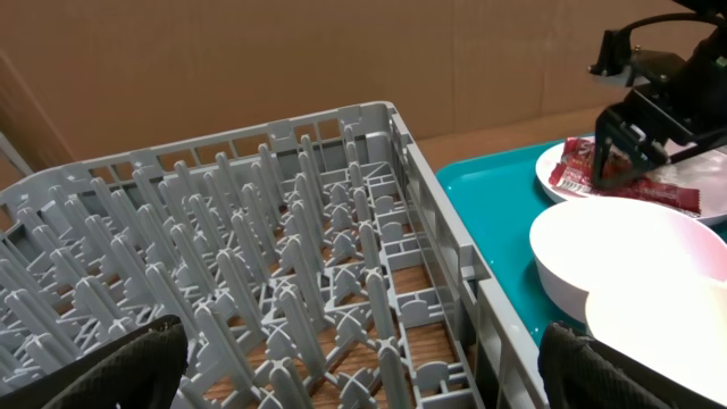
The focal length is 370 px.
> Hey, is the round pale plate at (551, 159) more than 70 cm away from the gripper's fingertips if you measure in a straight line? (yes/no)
No
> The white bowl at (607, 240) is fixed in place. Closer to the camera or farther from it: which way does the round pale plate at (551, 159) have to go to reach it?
Closer
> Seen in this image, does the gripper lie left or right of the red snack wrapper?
Left
